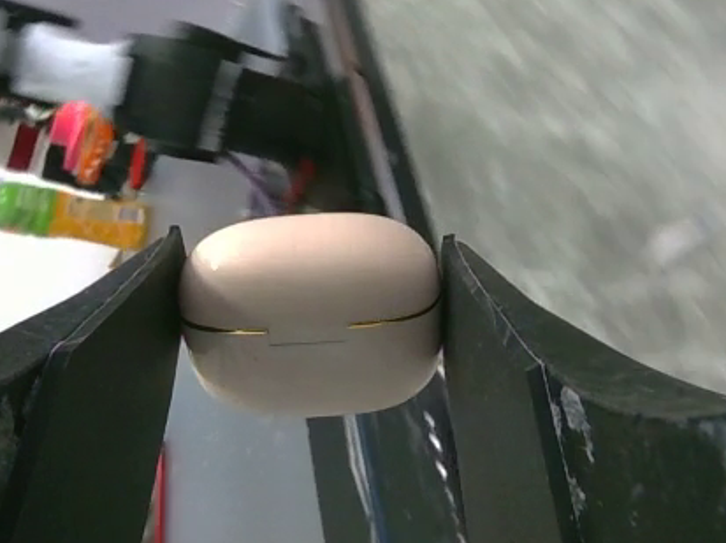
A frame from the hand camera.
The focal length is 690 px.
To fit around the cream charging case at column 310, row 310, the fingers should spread 4.9 cm.
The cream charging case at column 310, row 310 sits 12.8 cm from the camera.
